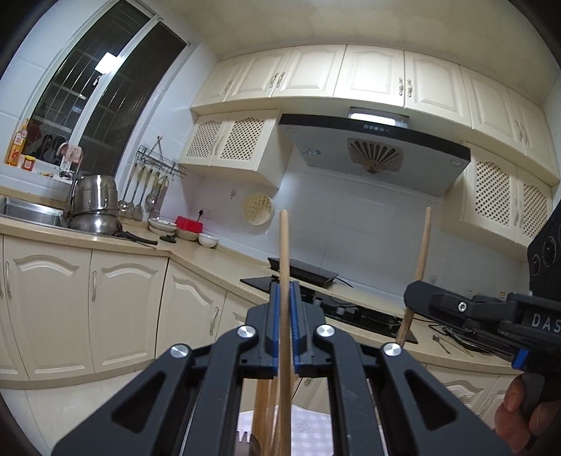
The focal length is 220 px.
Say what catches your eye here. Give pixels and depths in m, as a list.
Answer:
- wooden chopstick (285, 253): 0.143 m

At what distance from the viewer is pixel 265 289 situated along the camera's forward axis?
2.775 feet

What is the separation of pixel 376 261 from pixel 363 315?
41.2 cm

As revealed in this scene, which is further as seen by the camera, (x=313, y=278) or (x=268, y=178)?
(x=268, y=178)

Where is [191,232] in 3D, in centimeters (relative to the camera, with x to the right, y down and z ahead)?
(-65.7, -1.6, 146.2)

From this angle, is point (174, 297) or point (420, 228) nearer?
point (174, 297)

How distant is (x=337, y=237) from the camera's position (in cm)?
125.4

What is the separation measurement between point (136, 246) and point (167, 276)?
0.810 feet

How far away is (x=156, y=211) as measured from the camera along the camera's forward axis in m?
1.390

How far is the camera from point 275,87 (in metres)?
1.062

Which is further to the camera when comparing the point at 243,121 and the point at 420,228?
the point at 243,121

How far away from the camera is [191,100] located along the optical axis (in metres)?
1.348

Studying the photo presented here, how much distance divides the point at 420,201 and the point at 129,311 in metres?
1.680

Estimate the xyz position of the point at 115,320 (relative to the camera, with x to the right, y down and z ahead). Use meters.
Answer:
(-0.783, 0.403, 0.728)

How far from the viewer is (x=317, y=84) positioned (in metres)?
0.958

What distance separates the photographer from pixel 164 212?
58.19 inches

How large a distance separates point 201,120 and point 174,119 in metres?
0.227

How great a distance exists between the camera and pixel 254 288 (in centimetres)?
84.5
